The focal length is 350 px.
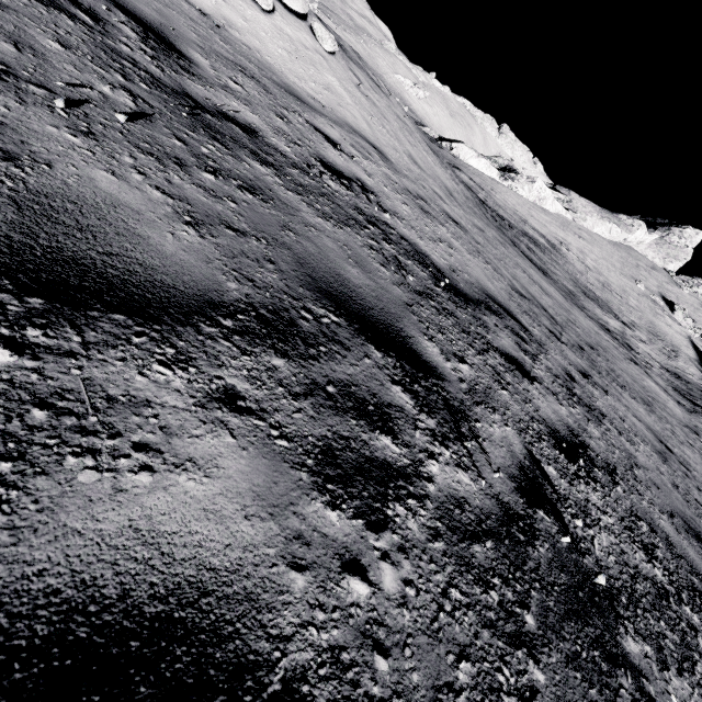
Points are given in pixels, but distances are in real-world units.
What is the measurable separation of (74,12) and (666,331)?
33.7m

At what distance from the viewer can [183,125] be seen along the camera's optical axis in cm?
265

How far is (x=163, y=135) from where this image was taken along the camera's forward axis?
2336mm

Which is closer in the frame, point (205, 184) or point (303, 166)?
point (205, 184)

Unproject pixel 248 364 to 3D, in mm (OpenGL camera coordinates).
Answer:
(-417, -56, -1429)

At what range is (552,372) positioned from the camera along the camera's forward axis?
16.4 feet

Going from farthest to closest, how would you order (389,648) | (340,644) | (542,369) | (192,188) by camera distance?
1. (542,369)
2. (192,188)
3. (389,648)
4. (340,644)

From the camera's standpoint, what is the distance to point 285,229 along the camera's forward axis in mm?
2527

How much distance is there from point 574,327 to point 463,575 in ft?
36.0

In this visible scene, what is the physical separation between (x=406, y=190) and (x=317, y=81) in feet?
9.59

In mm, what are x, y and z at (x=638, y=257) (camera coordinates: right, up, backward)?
(29685, 9669, -36188)

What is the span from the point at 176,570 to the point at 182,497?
18cm

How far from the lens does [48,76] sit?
1.95m

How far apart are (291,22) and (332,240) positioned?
7669mm

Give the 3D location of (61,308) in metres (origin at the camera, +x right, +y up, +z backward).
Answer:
(-0.91, 0.13, -1.11)

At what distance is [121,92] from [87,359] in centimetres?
233

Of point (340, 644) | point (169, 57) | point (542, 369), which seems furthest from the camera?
point (542, 369)

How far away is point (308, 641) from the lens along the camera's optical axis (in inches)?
35.7

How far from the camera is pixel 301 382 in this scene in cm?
156

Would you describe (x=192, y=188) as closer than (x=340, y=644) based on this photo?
No

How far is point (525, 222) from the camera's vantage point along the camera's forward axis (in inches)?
896

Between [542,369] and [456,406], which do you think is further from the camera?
[542,369]

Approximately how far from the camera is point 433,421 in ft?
6.83
